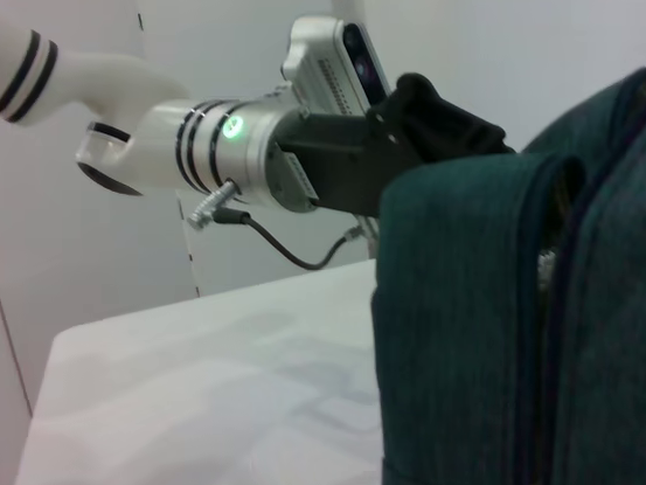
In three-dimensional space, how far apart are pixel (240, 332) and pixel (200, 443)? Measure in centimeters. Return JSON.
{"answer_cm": 18.7}
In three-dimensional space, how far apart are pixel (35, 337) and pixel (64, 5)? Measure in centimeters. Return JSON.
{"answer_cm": 66.0}
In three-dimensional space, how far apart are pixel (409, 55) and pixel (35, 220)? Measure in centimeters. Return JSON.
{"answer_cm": 80.9}
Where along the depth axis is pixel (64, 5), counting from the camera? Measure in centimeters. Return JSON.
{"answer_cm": 137.2}
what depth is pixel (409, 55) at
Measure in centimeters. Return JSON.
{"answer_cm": 115.7}
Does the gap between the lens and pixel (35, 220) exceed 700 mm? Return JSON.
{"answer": true}
